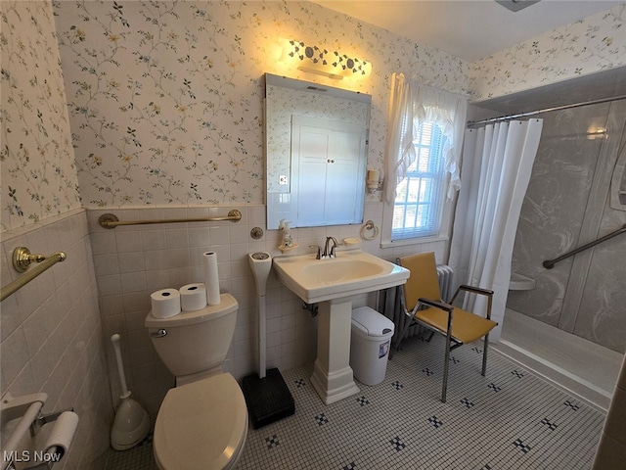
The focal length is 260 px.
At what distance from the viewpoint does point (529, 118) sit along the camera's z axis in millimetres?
2027

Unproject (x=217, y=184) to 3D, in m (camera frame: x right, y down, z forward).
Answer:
(-0.54, -0.28, 1.46)

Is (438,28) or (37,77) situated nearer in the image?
(37,77)

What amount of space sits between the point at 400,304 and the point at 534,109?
2.15 metres

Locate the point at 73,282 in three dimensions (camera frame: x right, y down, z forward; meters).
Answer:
(-0.96, 0.19, 1.04)

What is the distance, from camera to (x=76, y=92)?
1.13 meters

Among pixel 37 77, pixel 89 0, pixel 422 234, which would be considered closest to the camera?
pixel 37 77

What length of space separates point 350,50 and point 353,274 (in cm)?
146

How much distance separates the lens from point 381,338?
5.49ft

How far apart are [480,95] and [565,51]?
21.0 inches

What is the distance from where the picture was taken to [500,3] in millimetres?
1466

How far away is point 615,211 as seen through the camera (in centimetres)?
215

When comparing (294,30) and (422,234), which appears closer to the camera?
(294,30)

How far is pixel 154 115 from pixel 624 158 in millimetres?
3394

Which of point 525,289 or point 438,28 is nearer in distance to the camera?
point 438,28

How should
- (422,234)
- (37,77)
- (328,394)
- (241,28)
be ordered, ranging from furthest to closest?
1. (422,234)
2. (328,394)
3. (241,28)
4. (37,77)

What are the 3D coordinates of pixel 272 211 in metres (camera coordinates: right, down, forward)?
(-0.25, -0.15, 1.60)

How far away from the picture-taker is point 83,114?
1.16 m

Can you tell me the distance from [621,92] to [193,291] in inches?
124

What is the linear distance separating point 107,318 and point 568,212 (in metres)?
3.68

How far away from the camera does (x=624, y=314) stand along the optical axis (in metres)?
2.11

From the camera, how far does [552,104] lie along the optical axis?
2189mm

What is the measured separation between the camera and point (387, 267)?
1.65 metres
